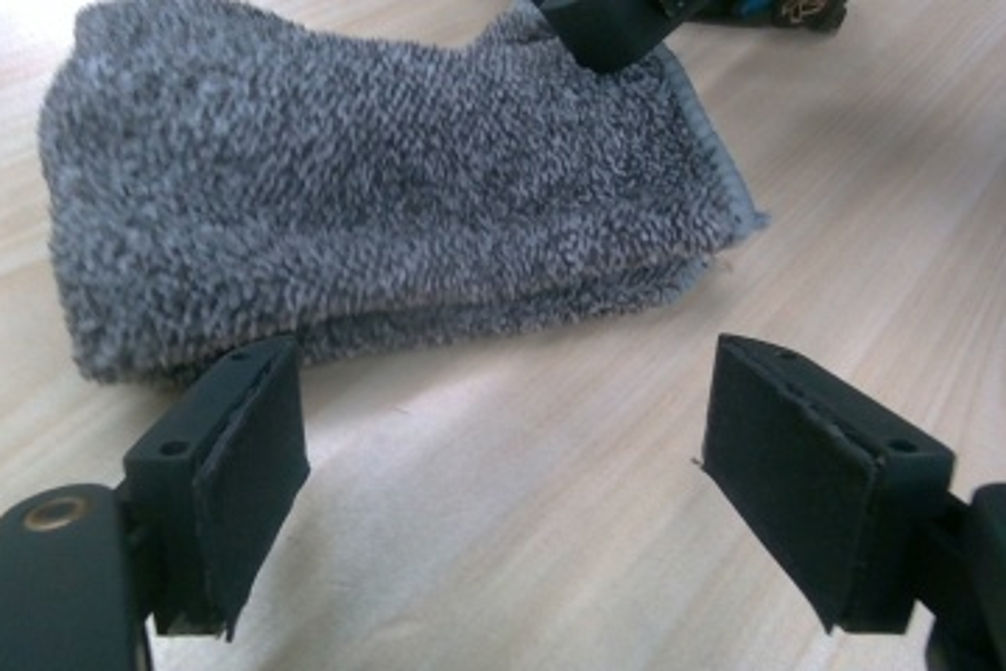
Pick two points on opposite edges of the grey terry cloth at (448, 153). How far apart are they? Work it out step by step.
Physical span: about 13.9 cm
Opposite edges: (51, 203), (705, 121)
Span in the image = sqrt((705 - 51)^2 + (203 - 121)^2) = 659 px
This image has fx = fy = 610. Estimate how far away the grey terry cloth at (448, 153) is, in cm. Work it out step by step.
Distance = focal length * physical span / span in the image = 610 * 13.9 / 659 = 12.9 cm
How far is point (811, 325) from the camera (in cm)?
16.6
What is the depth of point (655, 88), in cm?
13.9
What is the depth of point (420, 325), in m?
0.139
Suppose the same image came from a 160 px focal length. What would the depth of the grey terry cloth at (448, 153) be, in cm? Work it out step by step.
Distance = focal length * physical span / span in the image = 160 * 13.9 / 659 = 3.4 cm
